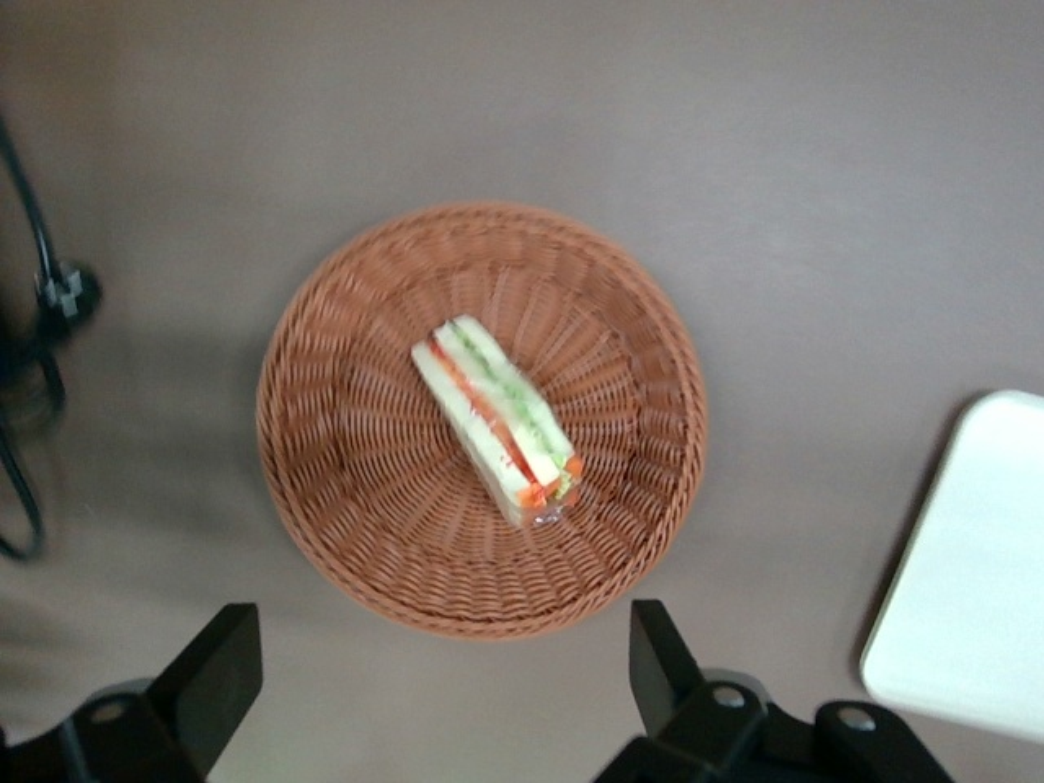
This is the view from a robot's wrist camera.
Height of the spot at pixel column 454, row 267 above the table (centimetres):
1.7
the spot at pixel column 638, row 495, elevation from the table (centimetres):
3.1
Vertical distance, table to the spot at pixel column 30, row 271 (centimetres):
0.0
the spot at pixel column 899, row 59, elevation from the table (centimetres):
0.0
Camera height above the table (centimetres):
45.6
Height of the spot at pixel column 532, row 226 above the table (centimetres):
5.3
